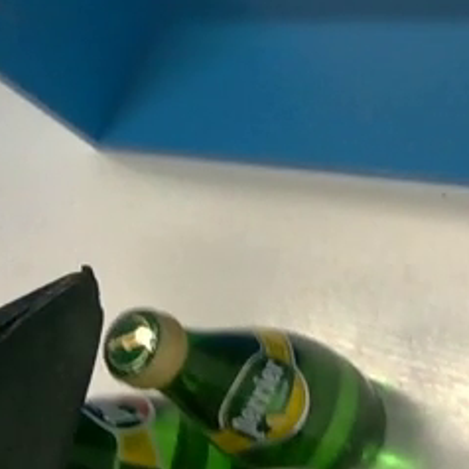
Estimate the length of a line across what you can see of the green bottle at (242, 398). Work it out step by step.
True size: about 5.4 cm
Edges: (234, 455), (254, 329)
Size in the image = sqrt((254 - 234)^2 + (455 - 329)^2) = 128 px
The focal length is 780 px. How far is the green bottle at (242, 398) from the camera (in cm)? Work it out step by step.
Depth = focal length * true size / size in the image = 780 * 5.4 / 128 = 32.9 cm
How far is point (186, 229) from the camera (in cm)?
53.0
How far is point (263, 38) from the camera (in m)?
0.562
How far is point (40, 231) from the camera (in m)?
0.588
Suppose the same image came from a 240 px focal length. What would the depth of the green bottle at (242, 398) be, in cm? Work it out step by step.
Depth = focal length * true size / size in the image = 240 * 5.4 / 128 = 10.1 cm
